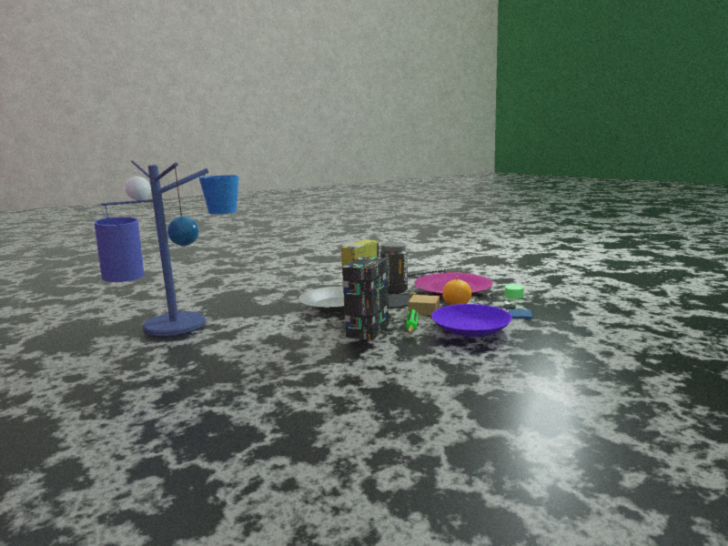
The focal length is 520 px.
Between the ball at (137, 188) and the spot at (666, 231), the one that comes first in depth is the ball at (137, 188).
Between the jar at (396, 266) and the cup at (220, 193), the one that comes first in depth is the cup.
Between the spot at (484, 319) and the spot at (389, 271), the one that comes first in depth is the spot at (484, 319).
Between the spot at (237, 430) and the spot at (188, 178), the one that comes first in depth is the spot at (237, 430).
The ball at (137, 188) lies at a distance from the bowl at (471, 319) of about 79.7 centimeters.
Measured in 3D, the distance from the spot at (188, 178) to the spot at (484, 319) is 69.6 centimeters.
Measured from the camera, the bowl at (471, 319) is 109.6 centimeters away.
